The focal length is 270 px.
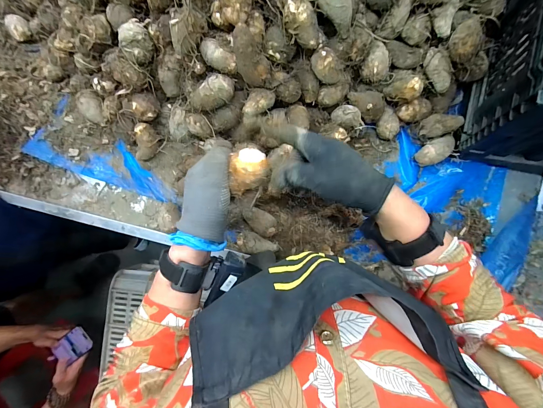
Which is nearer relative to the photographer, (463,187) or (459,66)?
(459,66)

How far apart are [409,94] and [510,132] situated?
0.488ft

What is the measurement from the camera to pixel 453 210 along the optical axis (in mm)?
490

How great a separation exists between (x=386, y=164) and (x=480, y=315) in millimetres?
294

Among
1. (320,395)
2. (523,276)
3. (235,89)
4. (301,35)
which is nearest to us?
(320,395)

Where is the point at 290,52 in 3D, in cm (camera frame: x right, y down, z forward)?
(2.9, -22.6, 40.0)

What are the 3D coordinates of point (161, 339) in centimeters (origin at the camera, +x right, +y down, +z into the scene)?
(-12.4, 15.1, 30.1)

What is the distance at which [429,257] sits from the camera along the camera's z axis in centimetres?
29.1

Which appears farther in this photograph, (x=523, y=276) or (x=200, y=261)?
(x=523, y=276)

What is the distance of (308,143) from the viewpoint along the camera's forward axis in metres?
0.309

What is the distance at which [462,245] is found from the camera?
0.969ft

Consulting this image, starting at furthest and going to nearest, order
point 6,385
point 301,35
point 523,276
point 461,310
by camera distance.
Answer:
point 6,385 → point 523,276 → point 301,35 → point 461,310

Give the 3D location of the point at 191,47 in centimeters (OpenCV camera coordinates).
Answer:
(-11.3, -22.0, 37.9)

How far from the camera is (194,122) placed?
45.1cm

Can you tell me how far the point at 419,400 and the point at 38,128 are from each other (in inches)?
28.22

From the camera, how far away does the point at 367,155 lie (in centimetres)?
50.0

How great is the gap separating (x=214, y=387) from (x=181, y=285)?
0.132 metres

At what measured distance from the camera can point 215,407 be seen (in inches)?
7.19

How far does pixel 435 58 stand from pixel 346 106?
0.162 meters

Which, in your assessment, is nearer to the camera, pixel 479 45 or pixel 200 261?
pixel 200 261

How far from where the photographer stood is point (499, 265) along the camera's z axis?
0.445 metres

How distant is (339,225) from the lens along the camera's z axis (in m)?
0.479

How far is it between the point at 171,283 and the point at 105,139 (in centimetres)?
37.8
